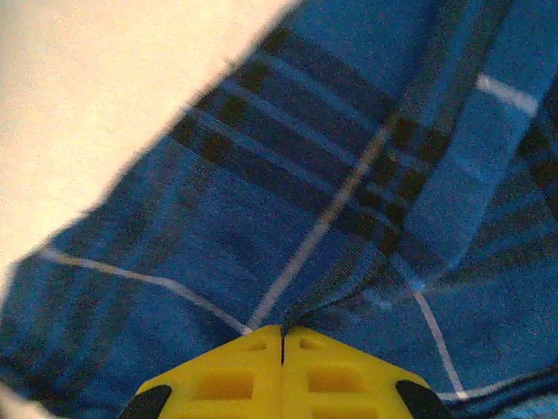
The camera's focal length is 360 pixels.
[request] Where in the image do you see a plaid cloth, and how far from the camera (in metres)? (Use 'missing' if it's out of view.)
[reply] column 351, row 129, 0.12 m
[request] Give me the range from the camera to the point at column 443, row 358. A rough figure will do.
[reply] about 0.12 m
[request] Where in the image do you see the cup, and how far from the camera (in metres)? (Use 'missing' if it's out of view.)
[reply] missing
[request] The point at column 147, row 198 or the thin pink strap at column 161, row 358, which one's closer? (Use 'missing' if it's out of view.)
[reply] missing
